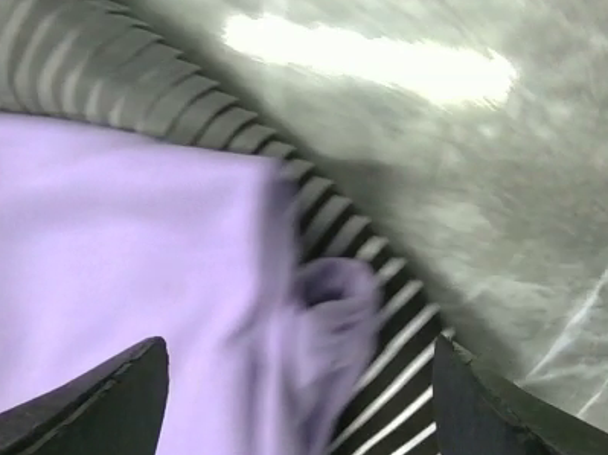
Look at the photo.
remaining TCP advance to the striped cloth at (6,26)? 15.4 centimeters ahead.
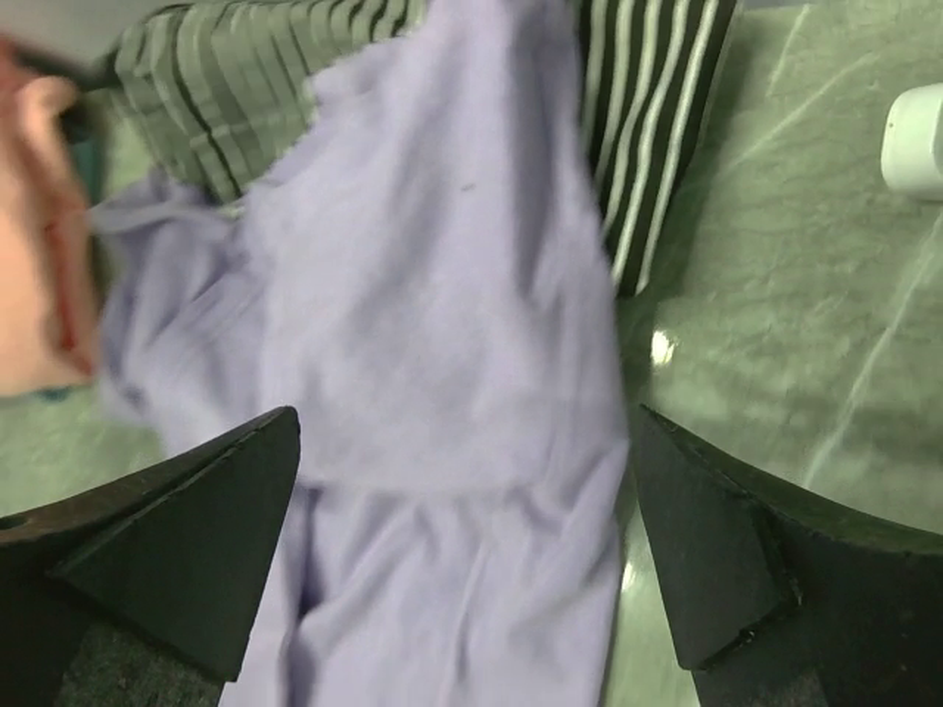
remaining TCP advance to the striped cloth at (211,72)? 17.7 centimeters ahead.
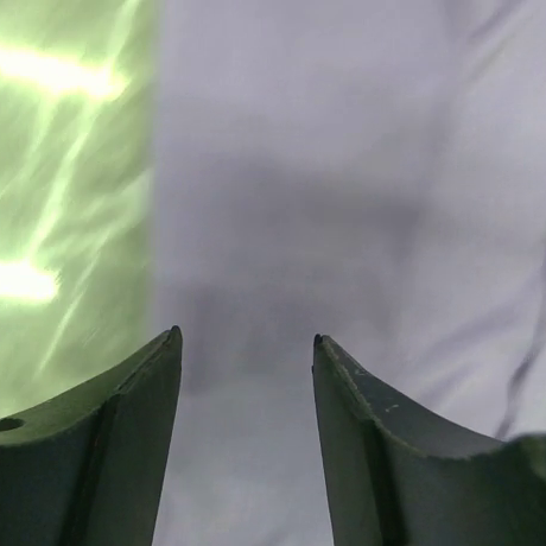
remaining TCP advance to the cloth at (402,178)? 8.2 centimeters ahead.
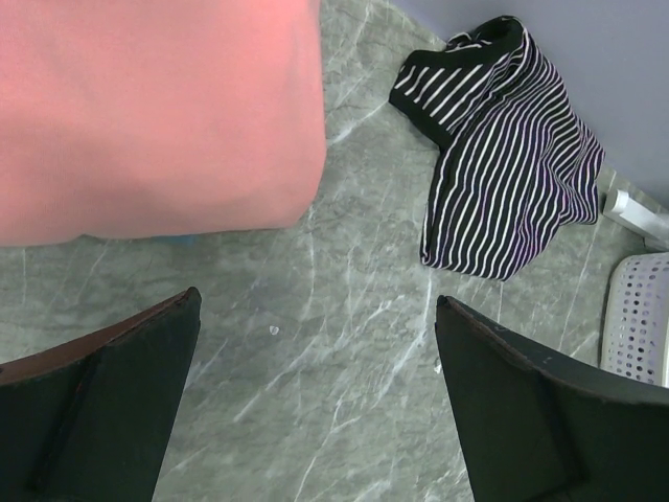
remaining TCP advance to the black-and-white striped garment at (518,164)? 23.0 centimeters ahead.
